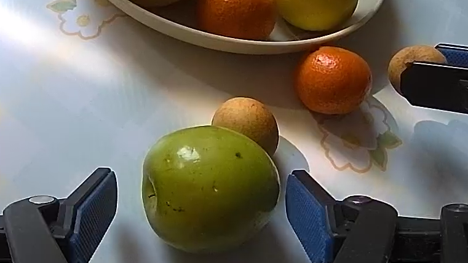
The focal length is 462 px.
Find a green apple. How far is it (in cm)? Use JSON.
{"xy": [211, 189], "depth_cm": 14.2}
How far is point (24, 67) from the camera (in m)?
0.203
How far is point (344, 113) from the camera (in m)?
0.222
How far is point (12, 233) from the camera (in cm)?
8.5
